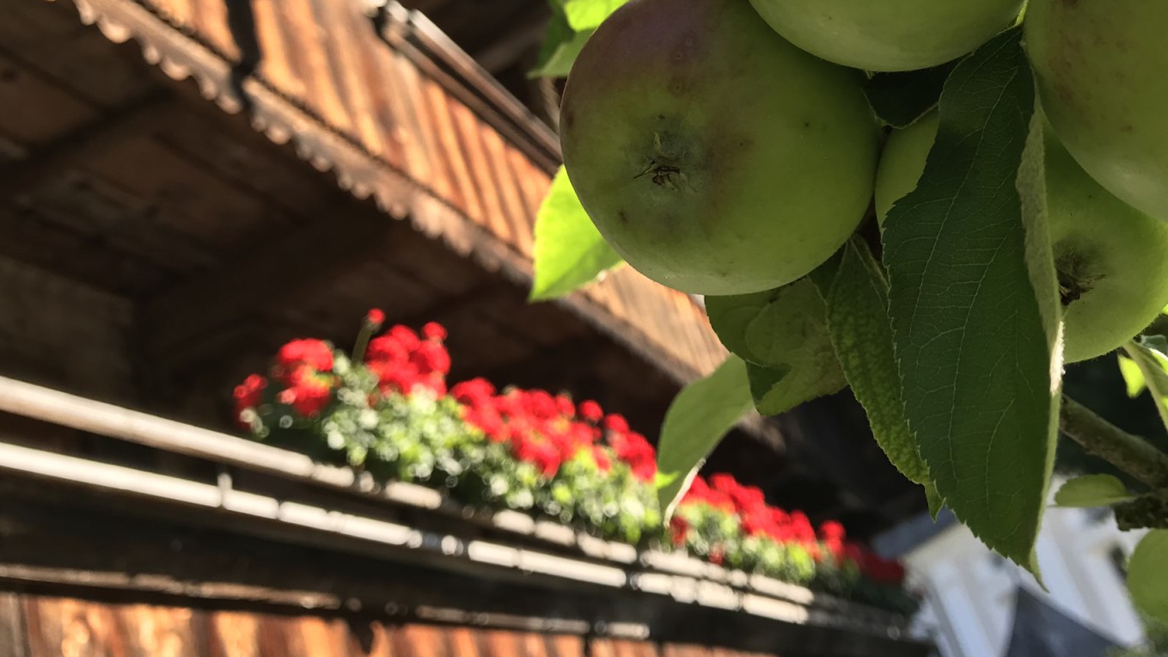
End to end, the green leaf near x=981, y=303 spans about 3.4 inches.
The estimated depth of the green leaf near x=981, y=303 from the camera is 9.9 inches.
